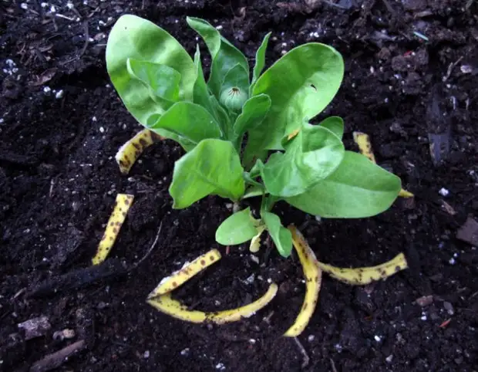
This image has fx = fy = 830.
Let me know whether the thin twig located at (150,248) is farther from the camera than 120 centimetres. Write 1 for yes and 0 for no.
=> 0
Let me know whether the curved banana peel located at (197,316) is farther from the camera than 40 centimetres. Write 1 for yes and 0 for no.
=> 1
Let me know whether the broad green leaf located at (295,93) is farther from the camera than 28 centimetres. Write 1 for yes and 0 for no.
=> 1
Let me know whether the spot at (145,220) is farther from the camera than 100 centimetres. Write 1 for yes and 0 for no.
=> 0
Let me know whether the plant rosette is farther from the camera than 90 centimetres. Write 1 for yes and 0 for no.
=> 0
